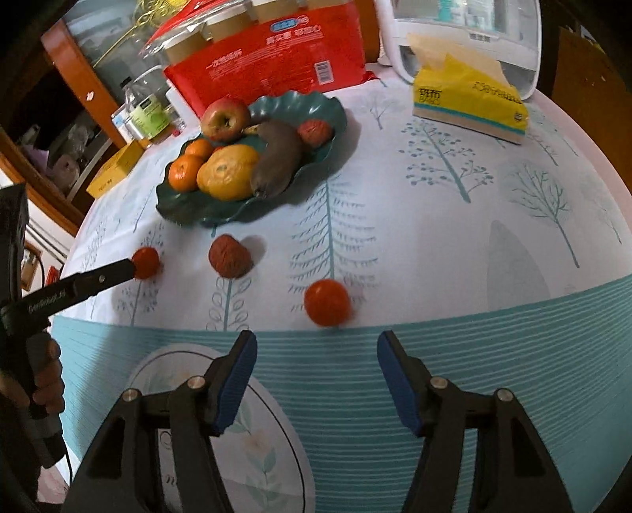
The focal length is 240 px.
How much more distant than pixel (404, 343) is pixel (432, 136) in centimetres? A rough figure will do.
7 cm
Tell me if pixel (404, 257) is beyond 8 cm from the camera. Answer yes or no.
yes
Is the gap between the camera and pixel (313, 312) smaller than 30 cm? Answer yes or no.
yes
Do you think pixel (403, 81) or pixel (289, 412) is closer to the camera?
pixel (289, 412)
Work out how far pixel (365, 464) is from the camera's viewpoint. Answer in centimetres. A rough figure will do.
11 cm
Checking: how far is pixel (404, 257) from pixel (432, 136) in centimetres? A rough figure will do.
15 cm
